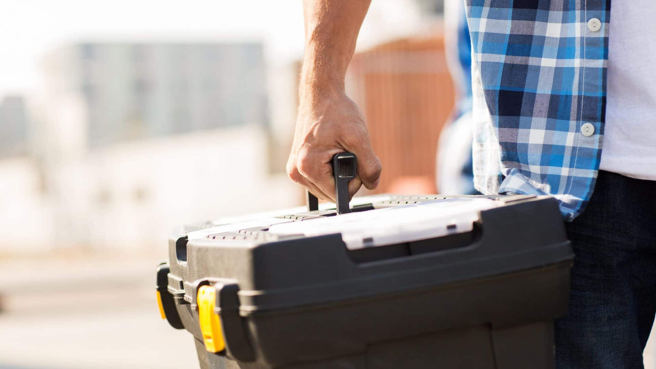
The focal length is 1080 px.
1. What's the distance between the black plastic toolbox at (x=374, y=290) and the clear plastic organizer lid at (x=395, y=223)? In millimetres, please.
Taking depth into account, the black plastic toolbox at (x=374, y=290) and the clear plastic organizer lid at (x=395, y=223) are 73 millimetres apart.
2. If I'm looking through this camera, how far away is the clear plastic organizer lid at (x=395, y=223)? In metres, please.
The distance from the camera to the clear plastic organizer lid at (x=395, y=223) is 1.078 metres.
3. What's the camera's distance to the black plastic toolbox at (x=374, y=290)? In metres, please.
The estimated depth of the black plastic toolbox at (x=374, y=290) from the camera is 1.050 metres.
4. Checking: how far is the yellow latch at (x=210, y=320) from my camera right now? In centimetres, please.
The camera is separated from the yellow latch at (x=210, y=320) by 108.1 centimetres.
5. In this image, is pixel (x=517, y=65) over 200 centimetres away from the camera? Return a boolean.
False
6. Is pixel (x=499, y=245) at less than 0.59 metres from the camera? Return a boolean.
False
